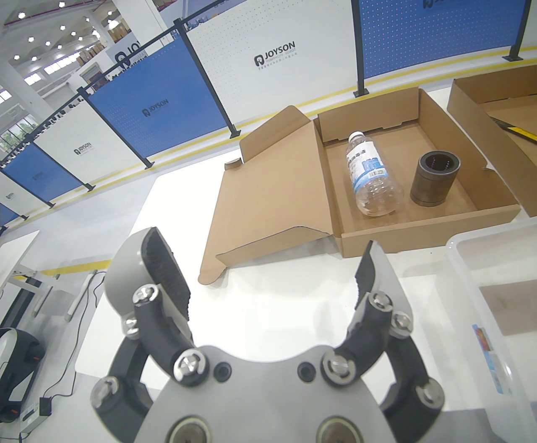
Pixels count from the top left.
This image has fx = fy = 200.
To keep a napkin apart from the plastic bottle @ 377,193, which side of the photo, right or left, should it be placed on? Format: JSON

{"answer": "left"}

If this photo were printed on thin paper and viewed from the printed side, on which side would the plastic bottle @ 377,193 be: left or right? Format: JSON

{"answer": "right"}

